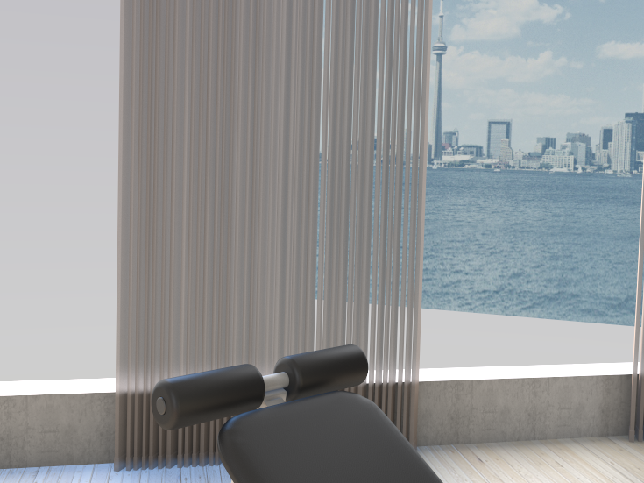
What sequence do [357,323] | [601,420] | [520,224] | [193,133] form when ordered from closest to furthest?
[193,133]
[357,323]
[601,420]
[520,224]

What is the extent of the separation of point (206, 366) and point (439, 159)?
98.7 ft

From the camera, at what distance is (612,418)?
324 centimetres

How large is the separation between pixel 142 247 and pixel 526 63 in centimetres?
3013

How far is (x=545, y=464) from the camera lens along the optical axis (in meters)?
2.93

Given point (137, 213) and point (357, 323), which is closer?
point (137, 213)

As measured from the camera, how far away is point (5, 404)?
280 centimetres

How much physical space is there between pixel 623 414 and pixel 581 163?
1132 inches

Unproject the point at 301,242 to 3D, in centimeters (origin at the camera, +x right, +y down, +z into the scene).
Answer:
(-7, 0, 285)

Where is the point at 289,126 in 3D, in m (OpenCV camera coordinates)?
(-0.12, -0.41, 2.80)

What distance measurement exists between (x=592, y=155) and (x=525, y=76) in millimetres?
4144

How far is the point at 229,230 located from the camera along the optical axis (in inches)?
110

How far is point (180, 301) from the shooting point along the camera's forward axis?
9.28 ft

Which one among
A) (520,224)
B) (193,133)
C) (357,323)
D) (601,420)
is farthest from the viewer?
(520,224)

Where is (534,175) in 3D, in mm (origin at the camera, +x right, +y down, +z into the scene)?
(8563, -2652, 30947)

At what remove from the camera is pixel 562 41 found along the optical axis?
3011 cm

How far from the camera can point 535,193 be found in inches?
1220

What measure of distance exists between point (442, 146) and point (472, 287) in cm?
598

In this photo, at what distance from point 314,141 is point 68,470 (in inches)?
57.1

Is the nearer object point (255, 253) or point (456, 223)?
point (255, 253)

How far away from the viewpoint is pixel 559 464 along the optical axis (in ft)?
9.63

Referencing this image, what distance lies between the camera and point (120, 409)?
2.80 m

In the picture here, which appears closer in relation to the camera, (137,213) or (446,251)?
(137,213)
